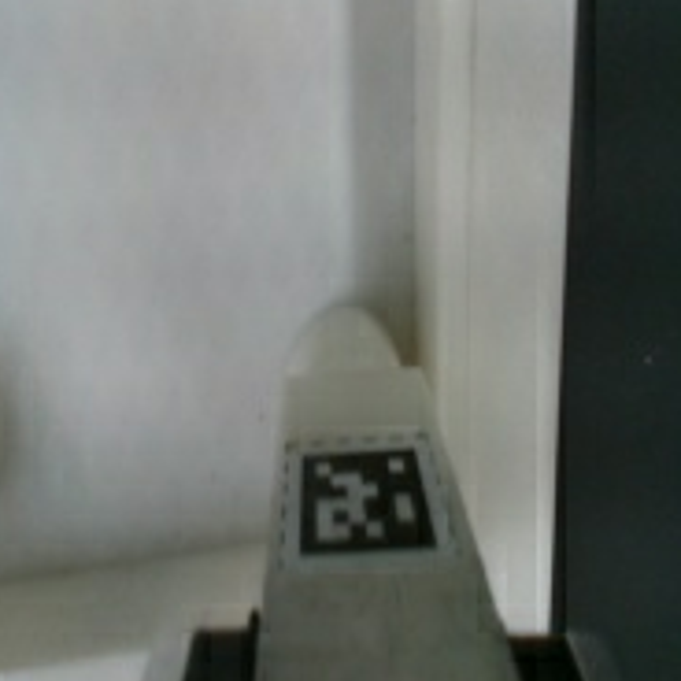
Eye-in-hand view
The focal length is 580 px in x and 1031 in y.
The distance between the lens and point (120, 283) is 14.3 centimetres.
By my estimate, point (638, 656) is 17.6 centimetres from the camera.
Measured point to point, point (527, 109) and point (120, 283) are 9.7 centimetres apart.
Point (331, 116) has a depth from the camera of 14.2 centimetres.
Point (405, 201) has a depth from the camera of 14.7 centimetres.
The distance from the camera to point (168, 494) is 15.2 centimetres.
Of point (527, 109) and point (679, 231), the one farther from the camera is point (679, 231).
